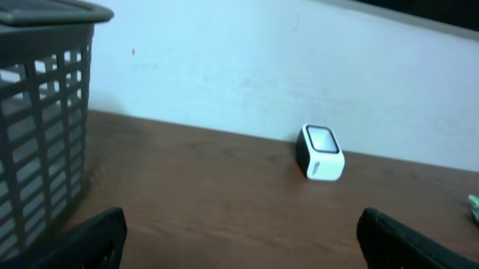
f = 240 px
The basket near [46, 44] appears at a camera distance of 0.200 metres.
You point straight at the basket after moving 0.163 metres to the left and 0.052 metres up.
